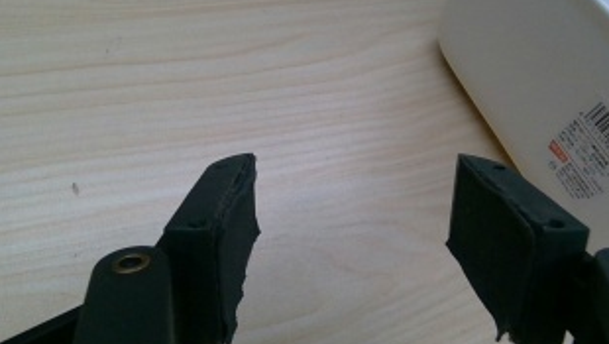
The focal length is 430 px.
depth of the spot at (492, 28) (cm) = 19
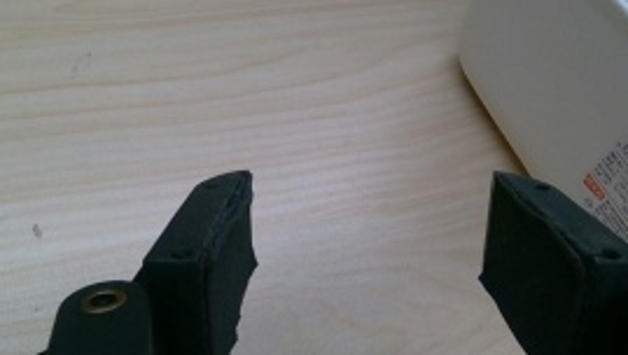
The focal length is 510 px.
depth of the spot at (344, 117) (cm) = 22
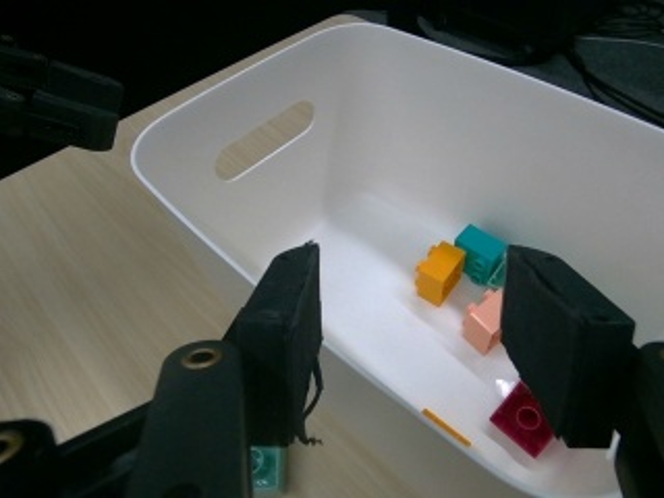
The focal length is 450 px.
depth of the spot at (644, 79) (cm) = 152
